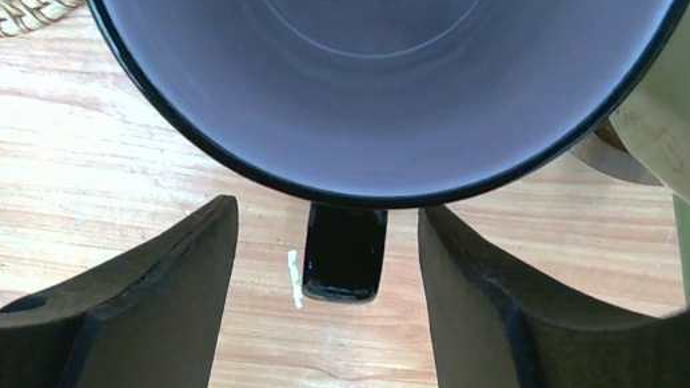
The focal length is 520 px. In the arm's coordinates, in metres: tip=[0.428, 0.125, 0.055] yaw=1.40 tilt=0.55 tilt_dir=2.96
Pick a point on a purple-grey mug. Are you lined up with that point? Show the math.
Purple-grey mug: pixel (383, 19)
Where the gripper would land: (326, 211)
Error right in the picture ≈ 0.017 m
Error up in the picture ≈ 0.052 m
Picture right, in the arm's axes = (cos(yaw), sin(yaw)) = (cos(1.40), sin(1.40)) = (0.170, 0.985)
Picture up, in the arm's axes = (-sin(yaw), cos(yaw)) = (-0.985, 0.170)
Move = error right · picture right + error up · picture up = 0.017 · (0.170, 0.985) + 0.052 · (-0.985, 0.170) = (-0.048, 0.026) m
Goal = tip + move = (0.428, 0.125) + (-0.048, 0.026) = (0.380, 0.151) m
Distance to move = √((-0.048)² + 0.026²) = 0.055 m
Lined up (within 0.02 m)? 0.055 ≥ 0.02, so no
